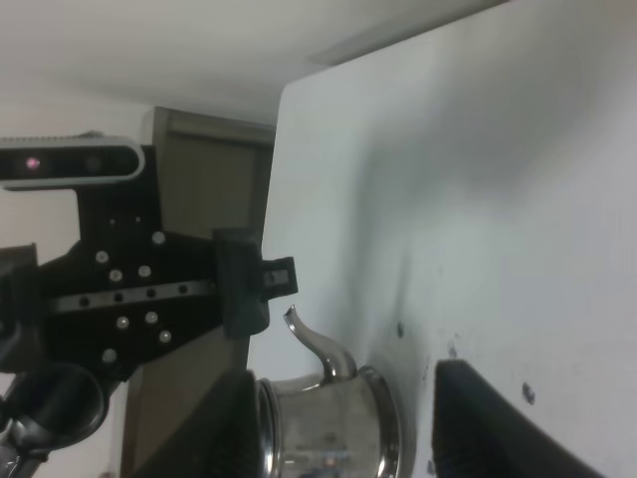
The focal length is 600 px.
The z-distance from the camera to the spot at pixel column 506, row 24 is 0.352 m.
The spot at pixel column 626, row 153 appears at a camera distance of 0.265 m.
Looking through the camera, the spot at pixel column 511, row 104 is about 0.343 m away.
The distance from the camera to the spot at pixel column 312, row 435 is 0.375 m.
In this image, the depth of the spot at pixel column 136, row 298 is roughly 0.272 m.
